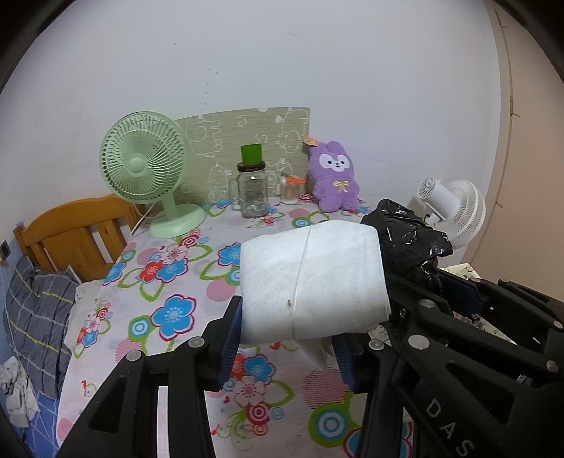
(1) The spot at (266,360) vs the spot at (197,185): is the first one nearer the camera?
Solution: Yes
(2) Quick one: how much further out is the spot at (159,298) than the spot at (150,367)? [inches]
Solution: By about 11.0 inches.
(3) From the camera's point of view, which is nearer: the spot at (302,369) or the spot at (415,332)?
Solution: the spot at (415,332)
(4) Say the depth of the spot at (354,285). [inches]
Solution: Roughly 3.3 inches.
